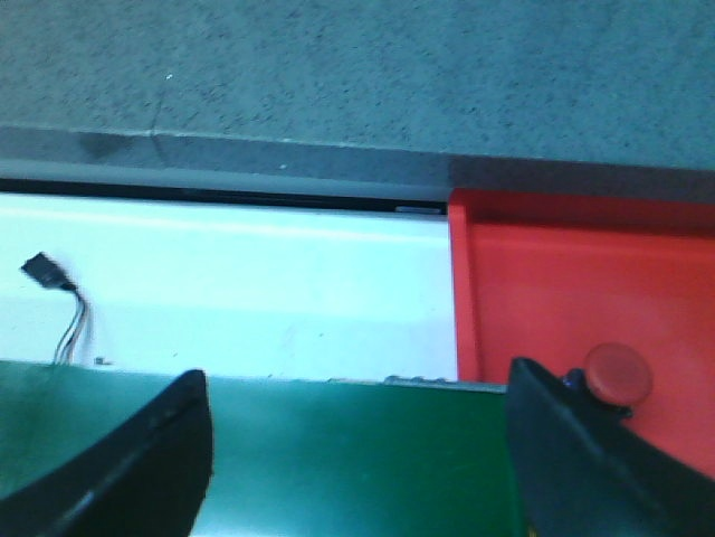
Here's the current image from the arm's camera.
The left-right offset of the small black connector @ (40, 267) with respect to the end effector is 10 in left.
The lateral correction needed for the red tray @ (562, 274) is to the right.
The red button @ (619, 377) sits 10 in from the gripper's fingertips.
Measured from the camera, the small black connector @ (40, 267) is 17 in away.
Looking down the gripper's axis, the fingertips are behind the red tray @ (562, 274) by 12 in.
